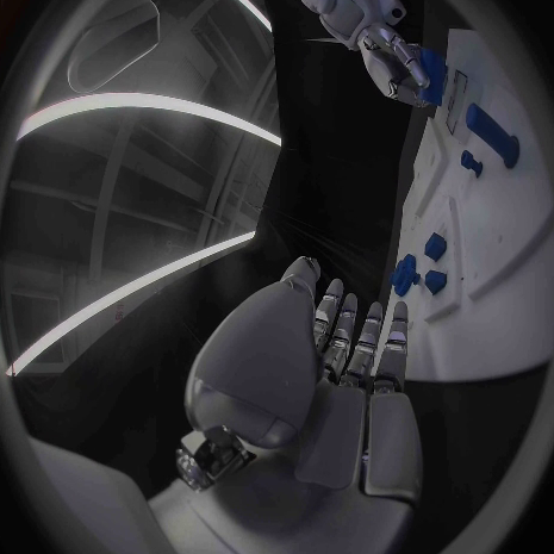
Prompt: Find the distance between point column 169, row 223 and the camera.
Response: 174.8 cm

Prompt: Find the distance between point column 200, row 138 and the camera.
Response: 166.6 cm

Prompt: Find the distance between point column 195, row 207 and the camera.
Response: 193.8 cm

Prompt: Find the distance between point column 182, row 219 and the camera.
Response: 186.0 cm

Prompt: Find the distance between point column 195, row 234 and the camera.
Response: 204.6 cm

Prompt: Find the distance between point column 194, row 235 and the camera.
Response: 203.8 cm

